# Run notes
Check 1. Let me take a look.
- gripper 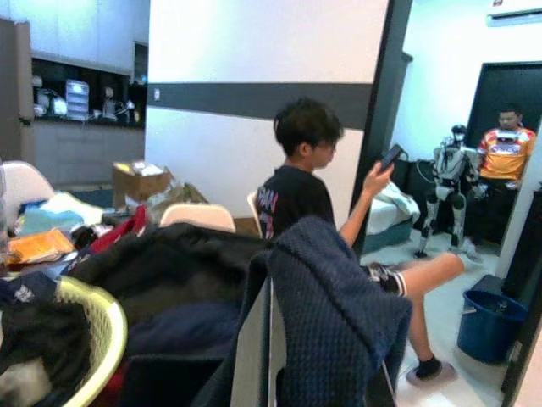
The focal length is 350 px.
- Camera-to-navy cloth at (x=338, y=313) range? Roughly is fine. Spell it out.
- seventy millimetres
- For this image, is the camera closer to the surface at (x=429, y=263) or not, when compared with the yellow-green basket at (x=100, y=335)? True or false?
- false
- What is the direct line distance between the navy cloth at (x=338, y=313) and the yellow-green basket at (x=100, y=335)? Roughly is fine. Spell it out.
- four hundred sixty millimetres
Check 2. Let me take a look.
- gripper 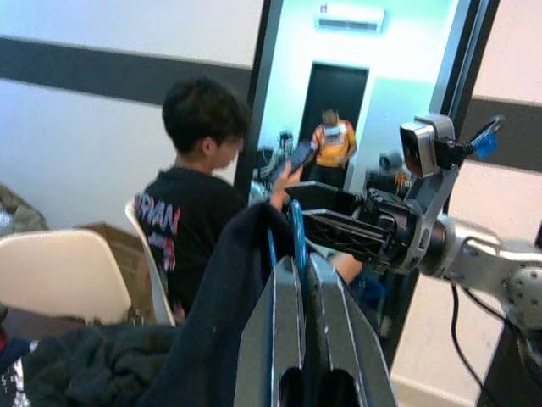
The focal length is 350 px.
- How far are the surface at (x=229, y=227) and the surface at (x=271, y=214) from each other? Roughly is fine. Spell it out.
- twenty millimetres
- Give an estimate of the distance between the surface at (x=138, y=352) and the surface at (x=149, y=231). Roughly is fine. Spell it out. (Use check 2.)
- six hundred seventy-three millimetres
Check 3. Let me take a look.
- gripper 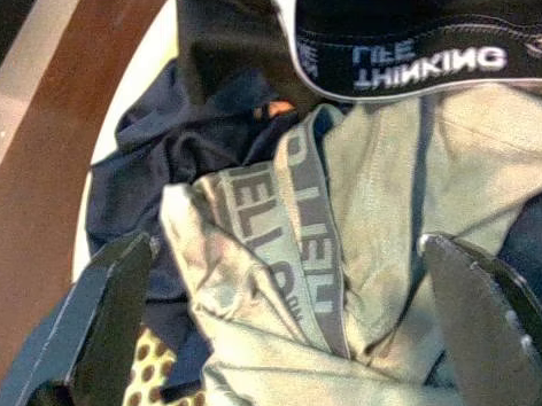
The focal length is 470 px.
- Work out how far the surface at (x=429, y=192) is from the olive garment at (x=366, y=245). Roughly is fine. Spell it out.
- thirty-five millimetres
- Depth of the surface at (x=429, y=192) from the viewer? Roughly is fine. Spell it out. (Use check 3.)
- one hundred eighty-eight millimetres
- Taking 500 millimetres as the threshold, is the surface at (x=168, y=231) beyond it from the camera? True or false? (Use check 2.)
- true
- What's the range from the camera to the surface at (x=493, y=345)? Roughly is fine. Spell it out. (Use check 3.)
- eighty-three millimetres
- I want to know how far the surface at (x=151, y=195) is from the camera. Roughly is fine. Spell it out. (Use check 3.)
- two hundred fifty-seven millimetres
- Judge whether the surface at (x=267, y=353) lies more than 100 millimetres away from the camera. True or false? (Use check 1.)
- false
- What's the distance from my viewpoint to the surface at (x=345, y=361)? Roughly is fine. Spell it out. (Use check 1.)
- sixty-five millimetres
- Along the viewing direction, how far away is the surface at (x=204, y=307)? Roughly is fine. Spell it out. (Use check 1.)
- four hundred sixty-four millimetres
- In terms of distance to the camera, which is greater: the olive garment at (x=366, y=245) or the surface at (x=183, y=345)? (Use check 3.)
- the surface at (x=183, y=345)
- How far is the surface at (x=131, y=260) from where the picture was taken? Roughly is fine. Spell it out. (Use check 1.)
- five hundred seven millimetres
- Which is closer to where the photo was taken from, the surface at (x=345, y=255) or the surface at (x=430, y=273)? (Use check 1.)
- the surface at (x=345, y=255)
